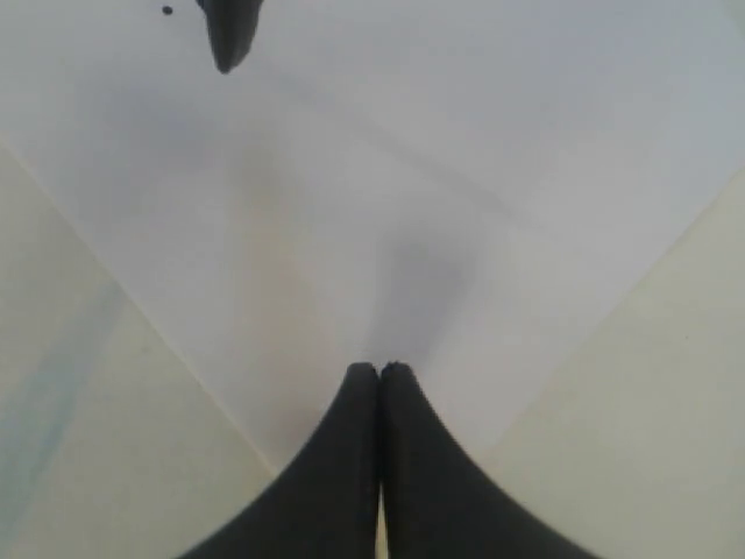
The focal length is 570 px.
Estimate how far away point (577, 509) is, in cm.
15.0
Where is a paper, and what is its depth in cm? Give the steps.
Location: (433, 185)
Edge pixels: (80, 233), (679, 233)
Apparent span = 679 - 80 = 599 px
Actual span ≈ 16.5 cm
Depth = focal length × actual span / apparent span = 570 × 16.5 / 599 = 15.7 cm
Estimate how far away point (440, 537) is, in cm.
6.2
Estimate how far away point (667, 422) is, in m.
0.164
